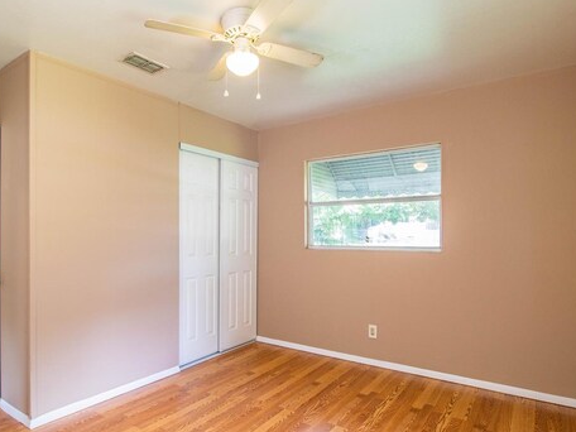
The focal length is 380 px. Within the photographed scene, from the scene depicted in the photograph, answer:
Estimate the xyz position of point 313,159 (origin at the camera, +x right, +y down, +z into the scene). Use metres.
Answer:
(0.25, -0.58, 4.06)

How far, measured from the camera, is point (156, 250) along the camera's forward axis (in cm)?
313

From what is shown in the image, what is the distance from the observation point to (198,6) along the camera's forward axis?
2.00 m

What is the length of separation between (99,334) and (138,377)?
544mm

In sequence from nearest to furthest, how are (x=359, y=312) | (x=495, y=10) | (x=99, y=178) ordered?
(x=495, y=10), (x=99, y=178), (x=359, y=312)

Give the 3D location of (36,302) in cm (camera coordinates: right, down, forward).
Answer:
(-165, 57, 229)

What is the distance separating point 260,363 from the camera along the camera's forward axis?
360 centimetres

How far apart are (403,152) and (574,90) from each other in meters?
1.21

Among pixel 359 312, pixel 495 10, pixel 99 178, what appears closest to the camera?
pixel 495 10

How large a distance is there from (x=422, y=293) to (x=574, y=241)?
43.7 inches

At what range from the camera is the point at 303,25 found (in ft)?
7.35

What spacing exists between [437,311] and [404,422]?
110 cm

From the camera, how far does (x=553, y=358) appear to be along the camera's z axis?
294 cm

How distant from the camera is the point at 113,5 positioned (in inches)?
77.2

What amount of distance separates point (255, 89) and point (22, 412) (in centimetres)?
293

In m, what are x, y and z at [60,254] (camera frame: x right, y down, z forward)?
(-1.57, 0.26, 2.43)

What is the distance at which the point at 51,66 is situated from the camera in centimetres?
245

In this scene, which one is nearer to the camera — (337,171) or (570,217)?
(570,217)

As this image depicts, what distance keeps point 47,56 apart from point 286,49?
161cm

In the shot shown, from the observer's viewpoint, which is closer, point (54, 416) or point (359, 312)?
point (54, 416)

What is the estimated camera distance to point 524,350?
303cm

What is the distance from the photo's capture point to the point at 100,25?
7.00ft
